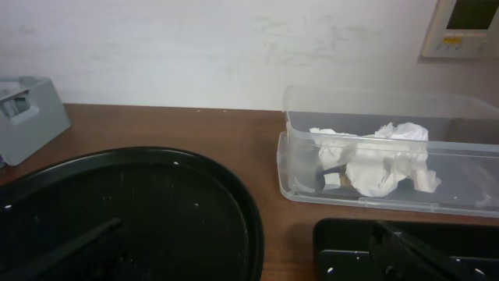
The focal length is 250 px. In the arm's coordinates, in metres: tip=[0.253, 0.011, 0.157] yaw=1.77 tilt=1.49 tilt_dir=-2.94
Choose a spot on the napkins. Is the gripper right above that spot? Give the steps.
Napkins: pixel (374, 159)
Going straight down, the gripper lands: below the picture
Error right in the picture ≈ 0.154 m
Error up in the picture ≈ 0.190 m
Picture right, in the arm's axes = (cos(yaw), sin(yaw)) = (cos(1.77), sin(1.77)) = (-0.198, 0.980)
Picture up, in the arm's axes = (-sin(yaw), cos(yaw)) = (-0.980, -0.198)
Move = error right · picture right + error up · picture up = 0.154 · (-0.198, 0.980) + 0.190 · (-0.980, -0.198) = (-0.217, 0.113) m
New position = tip + move = (0.253, 0.011) + (-0.217, 0.113) = (0.036, 0.124) m
Length of the move = √((-0.217)² + 0.113²) = 0.245 m
Lined up (within 0.02 m)? 0.245 ≥ 0.02, so no
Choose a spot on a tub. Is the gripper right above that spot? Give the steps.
Tub: pixel (313, 168)
Going straight down, the gripper lands: below the picture
Error right in the picture ≈ 0.084 m
Error up in the picture ≈ 0.199 m
Picture right, in the arm's axes = (cos(yaw), sin(yaw)) = (cos(1.77), sin(1.77)) = (-0.198, 0.980)
Picture up, in the arm's axes = (-sin(yaw), cos(yaw)) = (-0.980, -0.198)
Move = error right · picture right + error up · picture up = 0.084 · (-0.198, 0.980) + 0.199 · (-0.980, -0.198) = (-0.212, 0.043) m
New position = tip + move = (0.253, 0.011) + (-0.212, 0.043) = (0.041, 0.054) m
Length of the move = √((-0.212)² + 0.043²) = 0.216 m
Lined up (within 0.02 m)? 0.216 ≥ 0.02, so no
